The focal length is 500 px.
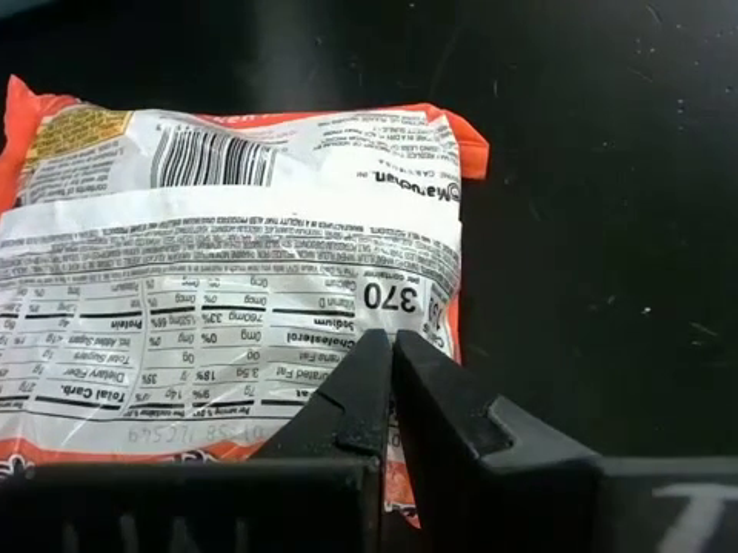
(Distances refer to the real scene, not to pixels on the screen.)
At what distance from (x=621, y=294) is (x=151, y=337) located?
0.342ft

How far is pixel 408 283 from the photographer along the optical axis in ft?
0.348

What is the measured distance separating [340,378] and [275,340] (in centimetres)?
2.7

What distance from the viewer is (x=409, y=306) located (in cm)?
10.5

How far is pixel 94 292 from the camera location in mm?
113

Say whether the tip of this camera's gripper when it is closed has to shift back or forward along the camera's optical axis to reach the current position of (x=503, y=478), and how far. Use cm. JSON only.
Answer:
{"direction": "back", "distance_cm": 5.6}

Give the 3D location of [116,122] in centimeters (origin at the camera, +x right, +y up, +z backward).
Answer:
(-6.7, 4.1, -13.0)

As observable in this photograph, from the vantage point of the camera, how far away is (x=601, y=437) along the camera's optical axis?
4.14 inches

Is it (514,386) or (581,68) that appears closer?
(514,386)

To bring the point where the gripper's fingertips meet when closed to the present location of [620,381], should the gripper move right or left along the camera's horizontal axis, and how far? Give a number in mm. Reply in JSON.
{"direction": "right", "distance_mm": 46}

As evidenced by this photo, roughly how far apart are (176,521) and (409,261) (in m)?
0.078

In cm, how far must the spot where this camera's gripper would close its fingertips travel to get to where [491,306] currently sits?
2.6

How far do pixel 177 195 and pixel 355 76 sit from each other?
0.067m

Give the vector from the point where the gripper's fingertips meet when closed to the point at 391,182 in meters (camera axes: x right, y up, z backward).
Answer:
(-0.002, 0.039, -0.005)

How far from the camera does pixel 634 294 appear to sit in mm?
113

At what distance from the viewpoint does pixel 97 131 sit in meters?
0.130

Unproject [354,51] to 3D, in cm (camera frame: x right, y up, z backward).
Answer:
(-0.5, 6.9, -15.4)

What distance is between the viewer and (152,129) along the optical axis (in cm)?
12.6

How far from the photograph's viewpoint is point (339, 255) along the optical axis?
4.21 inches

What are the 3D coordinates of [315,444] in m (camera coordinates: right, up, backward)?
(-0.007, -0.020, -0.061)

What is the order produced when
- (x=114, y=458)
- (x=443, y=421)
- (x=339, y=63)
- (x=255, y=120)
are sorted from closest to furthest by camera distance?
(x=443, y=421)
(x=114, y=458)
(x=255, y=120)
(x=339, y=63)

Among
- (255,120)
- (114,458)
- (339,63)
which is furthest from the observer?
(339,63)

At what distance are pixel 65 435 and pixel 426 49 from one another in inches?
5.34

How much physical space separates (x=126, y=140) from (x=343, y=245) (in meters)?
0.066

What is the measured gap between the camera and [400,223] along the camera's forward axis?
11.0 cm

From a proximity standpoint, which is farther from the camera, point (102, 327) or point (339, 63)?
point (339, 63)

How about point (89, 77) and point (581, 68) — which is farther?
point (89, 77)
